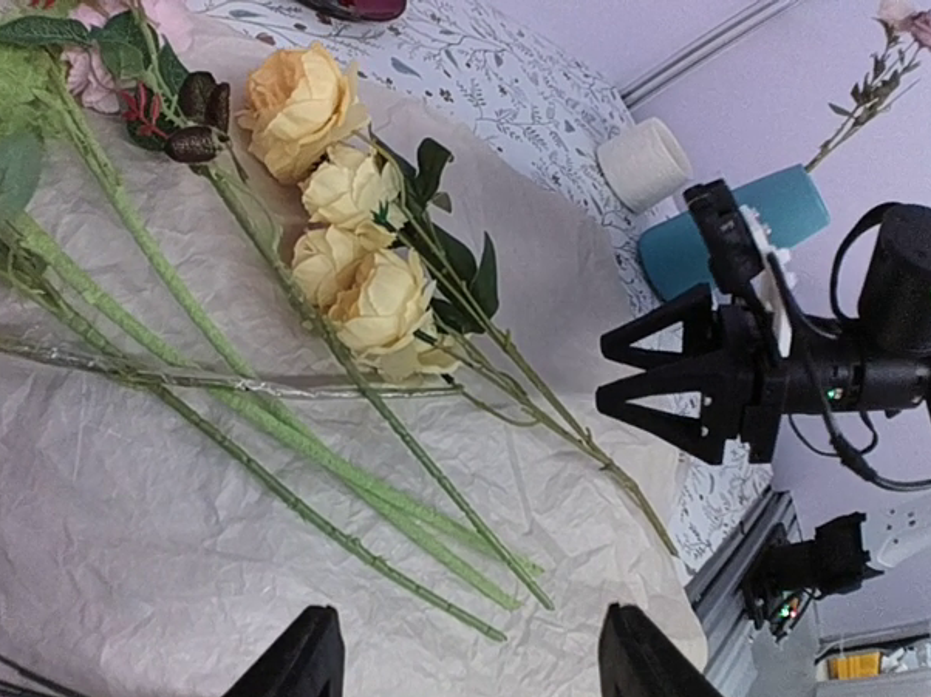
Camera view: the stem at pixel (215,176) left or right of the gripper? Left.
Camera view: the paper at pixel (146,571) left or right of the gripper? Left.
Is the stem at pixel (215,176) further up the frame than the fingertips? Yes.
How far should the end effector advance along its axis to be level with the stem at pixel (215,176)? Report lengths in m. 0.163 m.
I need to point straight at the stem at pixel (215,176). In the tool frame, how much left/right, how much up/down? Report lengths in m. Left 0.116 m / up 0.074 m.
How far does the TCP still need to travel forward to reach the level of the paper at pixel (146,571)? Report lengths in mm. 50 mm.
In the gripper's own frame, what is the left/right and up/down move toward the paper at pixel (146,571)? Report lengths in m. Left 0.122 m / down 0.053 m.
